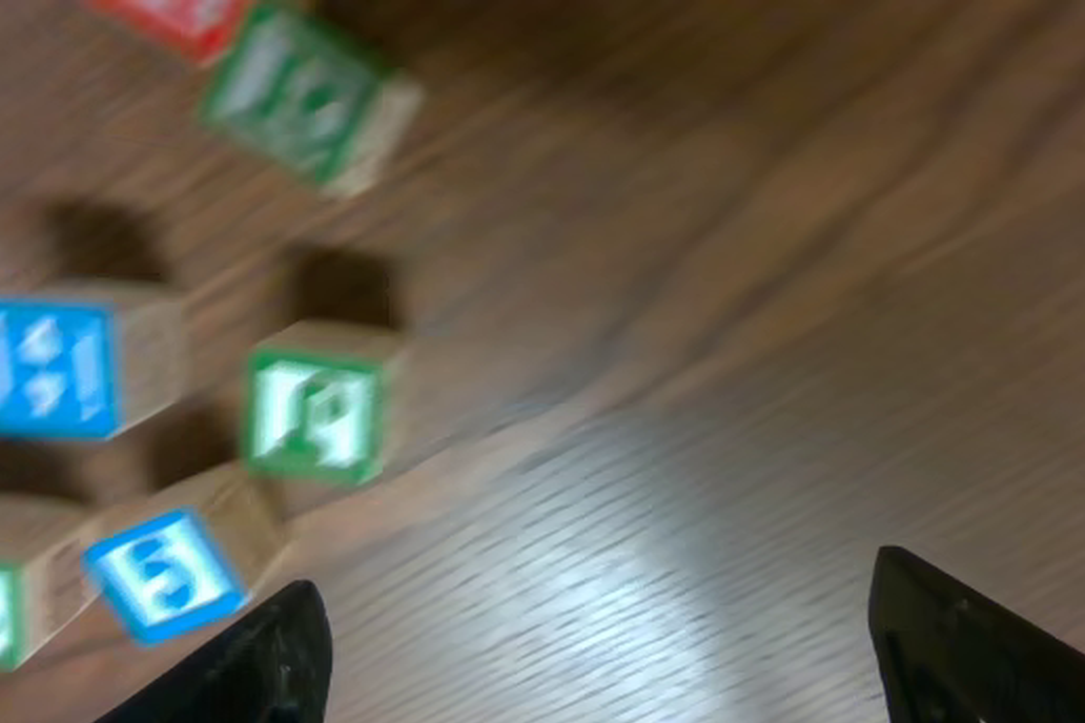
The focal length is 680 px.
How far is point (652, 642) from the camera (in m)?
0.210
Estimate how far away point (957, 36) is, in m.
0.168
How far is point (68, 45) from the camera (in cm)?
16.2
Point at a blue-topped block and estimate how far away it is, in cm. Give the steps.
Pixel: (160, 570)
Edges: (135, 528), (195, 627)
Size in the image = sqrt((195 - 135)^2 + (627 - 528)^2) = 116 px
Physical size ≈ 2.9 cm
Depth = focal length * physical size / size in the image = 680 * 2.9 / 116 = 17.0 cm
